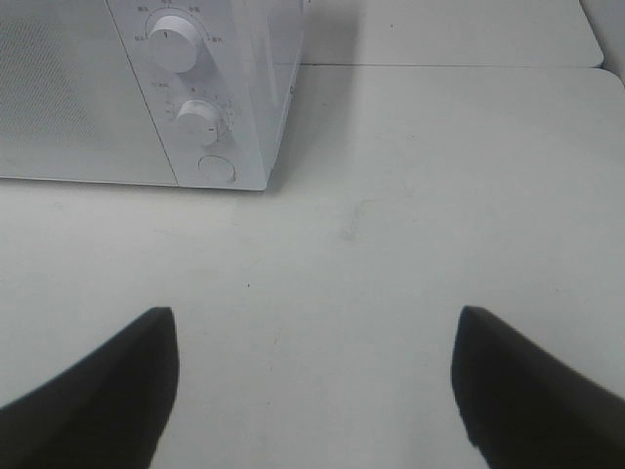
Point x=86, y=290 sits 445 millimetres from the camera.
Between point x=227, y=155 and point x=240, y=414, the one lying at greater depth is point x=227, y=155.
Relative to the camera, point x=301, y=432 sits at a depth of 354 millimetres.
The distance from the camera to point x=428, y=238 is 462 millimetres.
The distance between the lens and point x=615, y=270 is 430 millimetres.
